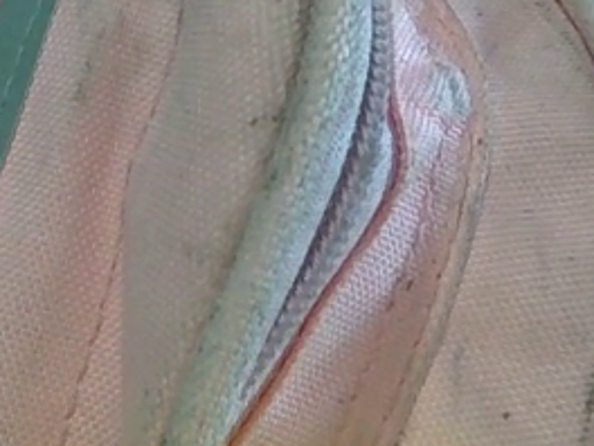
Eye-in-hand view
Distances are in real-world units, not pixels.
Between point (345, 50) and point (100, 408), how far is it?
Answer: 0.055m
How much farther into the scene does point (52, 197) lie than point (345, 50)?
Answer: 0.020m
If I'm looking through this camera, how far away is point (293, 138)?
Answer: 0.095m
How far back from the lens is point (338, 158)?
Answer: 0.098m
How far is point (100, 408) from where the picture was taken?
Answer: 0.113m
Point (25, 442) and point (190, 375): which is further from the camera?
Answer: point (25, 442)
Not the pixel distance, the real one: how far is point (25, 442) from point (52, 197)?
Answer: 0.033m
